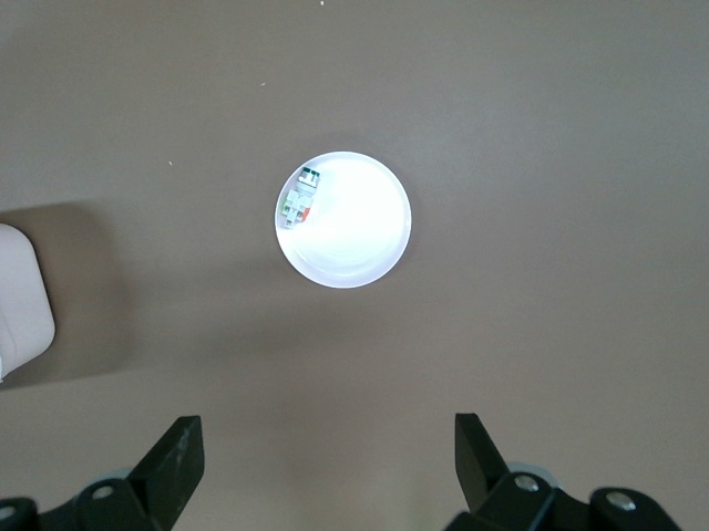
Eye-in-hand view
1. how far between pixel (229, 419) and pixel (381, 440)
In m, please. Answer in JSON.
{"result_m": 0.231}
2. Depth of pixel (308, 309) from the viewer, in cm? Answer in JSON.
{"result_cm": 61.6}
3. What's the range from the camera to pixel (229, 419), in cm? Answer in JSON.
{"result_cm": 64.5}
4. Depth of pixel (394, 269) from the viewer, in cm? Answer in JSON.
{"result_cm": 60.5}
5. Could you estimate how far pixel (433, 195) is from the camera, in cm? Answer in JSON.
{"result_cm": 58.8}
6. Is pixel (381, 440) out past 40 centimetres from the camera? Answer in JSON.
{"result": true}
